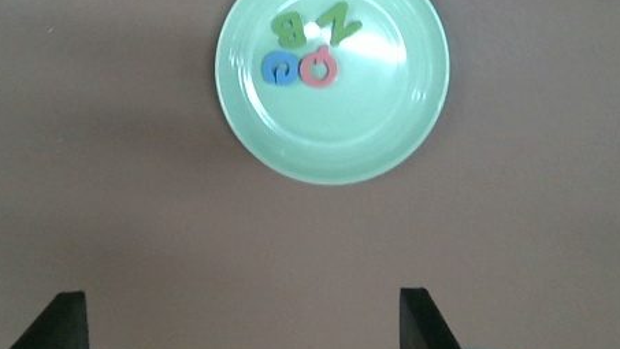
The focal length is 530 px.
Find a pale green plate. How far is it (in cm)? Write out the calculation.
Pixel: (325, 14)
Edge pixels: (215, 67), (448, 67)
Size in the image = 448 − 215 = 233 px
Physical size ≈ 19.7 cm
Distance from the camera = focal length × physical size / size in the image = 530 × 19.7 / 233 = 44.8 cm
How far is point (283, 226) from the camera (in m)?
0.490
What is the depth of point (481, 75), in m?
0.466
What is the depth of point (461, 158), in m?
0.475
